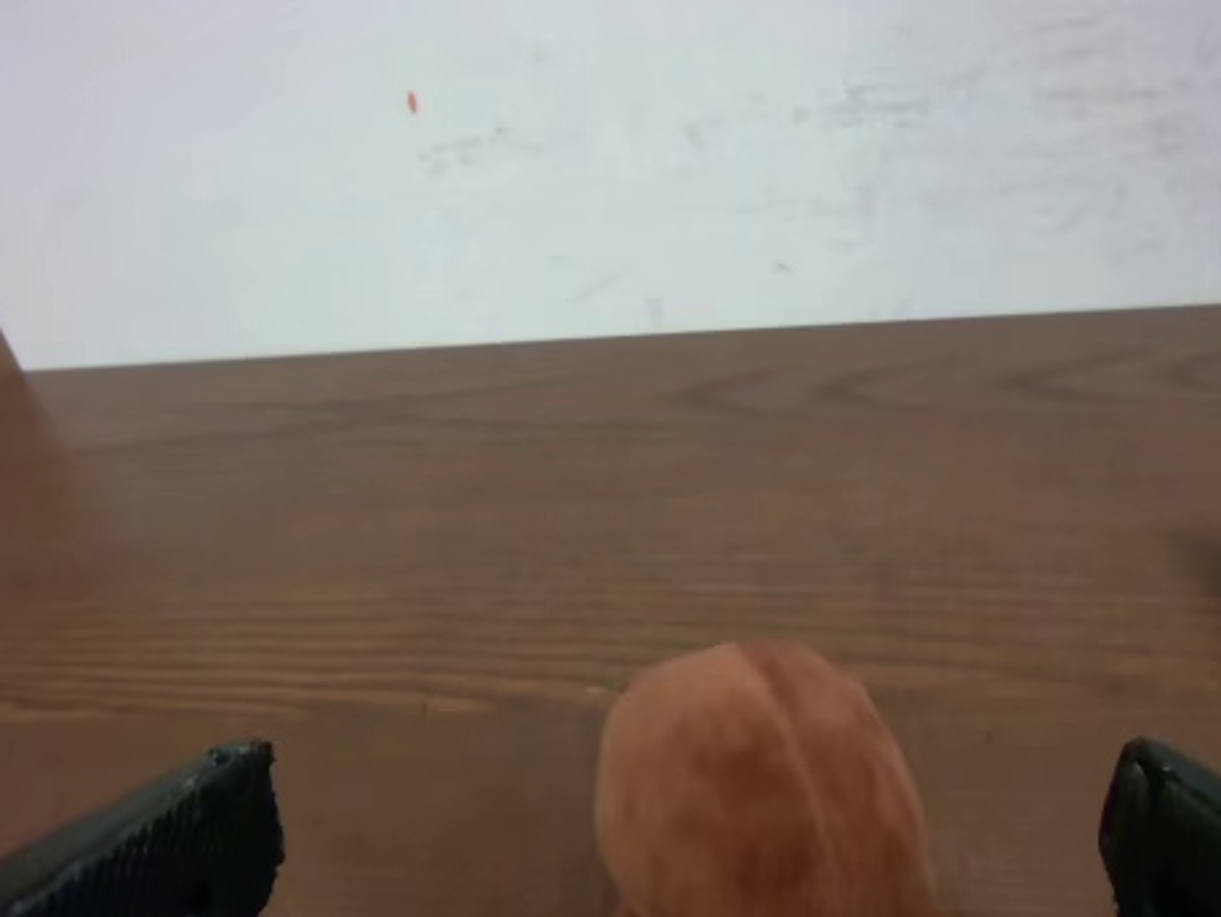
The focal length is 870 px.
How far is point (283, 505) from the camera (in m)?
0.47
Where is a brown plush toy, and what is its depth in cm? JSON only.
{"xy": [758, 803], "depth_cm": 19.5}
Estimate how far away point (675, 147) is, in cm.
54.5
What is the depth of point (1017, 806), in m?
0.28
